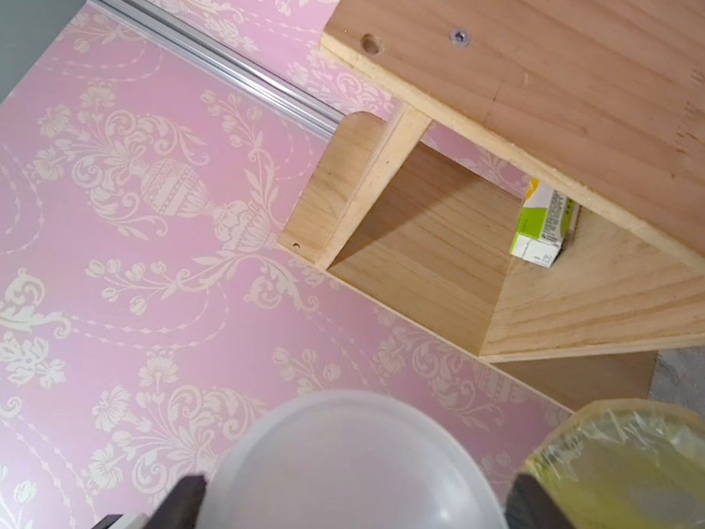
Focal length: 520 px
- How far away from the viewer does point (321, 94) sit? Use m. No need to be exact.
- Roughly 0.80 m.
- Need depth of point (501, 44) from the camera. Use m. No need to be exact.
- The camera is 0.25 m from point (501, 44).
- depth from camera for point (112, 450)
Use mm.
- That's 683 mm.
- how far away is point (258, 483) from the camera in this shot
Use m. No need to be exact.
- Close to 0.09 m.
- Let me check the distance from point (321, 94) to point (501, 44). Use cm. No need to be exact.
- Just about 59 cm.
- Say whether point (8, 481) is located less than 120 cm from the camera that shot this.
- yep
